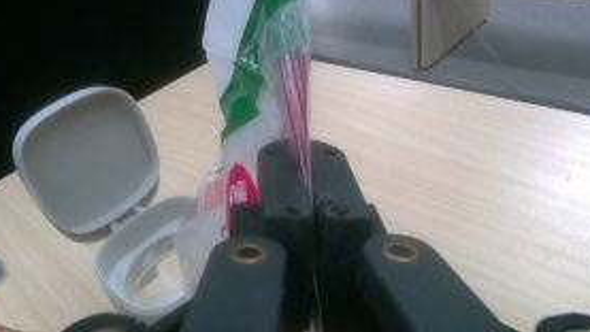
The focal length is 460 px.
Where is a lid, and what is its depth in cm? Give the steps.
Location: (86, 158)
Opposite edges: (30, 194), (145, 125)
Apparent size = sqrt((145 - 30)**2 + (194 - 125)**2) = 134 px
Actual size ~ 7.4 cm
Depth = focal length * actual size / apparent size = 460 * 7.4 / 134 = 25.4 cm
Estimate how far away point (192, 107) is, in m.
0.593
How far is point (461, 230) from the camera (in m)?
0.345
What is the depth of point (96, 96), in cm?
25.1
